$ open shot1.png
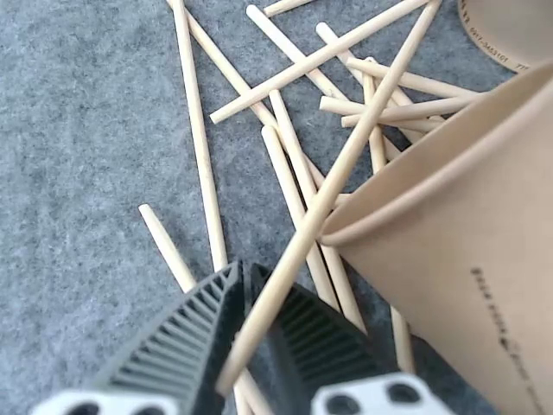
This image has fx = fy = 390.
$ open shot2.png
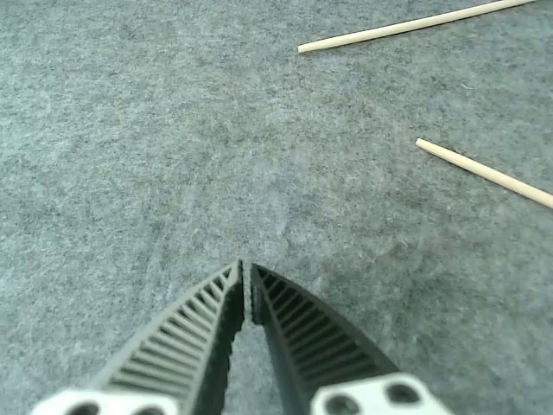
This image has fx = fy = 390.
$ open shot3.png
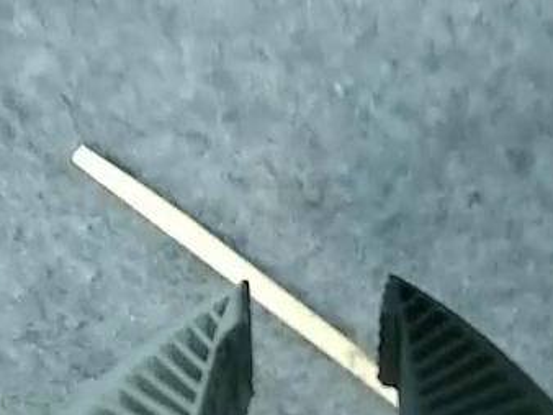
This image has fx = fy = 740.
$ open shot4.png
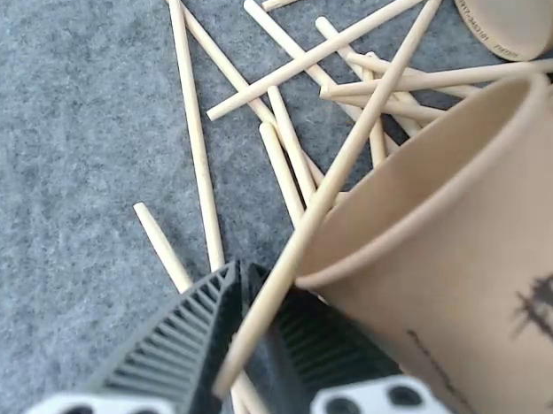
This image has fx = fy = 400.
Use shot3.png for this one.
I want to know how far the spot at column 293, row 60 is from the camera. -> 148 mm.
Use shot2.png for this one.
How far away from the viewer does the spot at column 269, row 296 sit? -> 118 mm.
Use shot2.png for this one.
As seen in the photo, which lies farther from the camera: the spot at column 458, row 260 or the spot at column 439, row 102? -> The spot at column 439, row 102.
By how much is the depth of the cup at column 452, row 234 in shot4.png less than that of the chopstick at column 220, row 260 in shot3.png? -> 94 mm.
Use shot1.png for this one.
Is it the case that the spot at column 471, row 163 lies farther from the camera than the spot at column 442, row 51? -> No.
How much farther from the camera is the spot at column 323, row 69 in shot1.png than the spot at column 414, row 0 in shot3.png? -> 33 mm.
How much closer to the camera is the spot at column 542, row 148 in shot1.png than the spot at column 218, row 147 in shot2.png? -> 158 mm.
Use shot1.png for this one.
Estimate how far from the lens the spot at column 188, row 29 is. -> 184 mm.
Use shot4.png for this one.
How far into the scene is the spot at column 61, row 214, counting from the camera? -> 164 mm.
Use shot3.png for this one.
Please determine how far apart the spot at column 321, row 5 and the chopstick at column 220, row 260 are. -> 60 mm.
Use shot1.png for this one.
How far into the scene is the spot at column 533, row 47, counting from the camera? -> 167 mm.
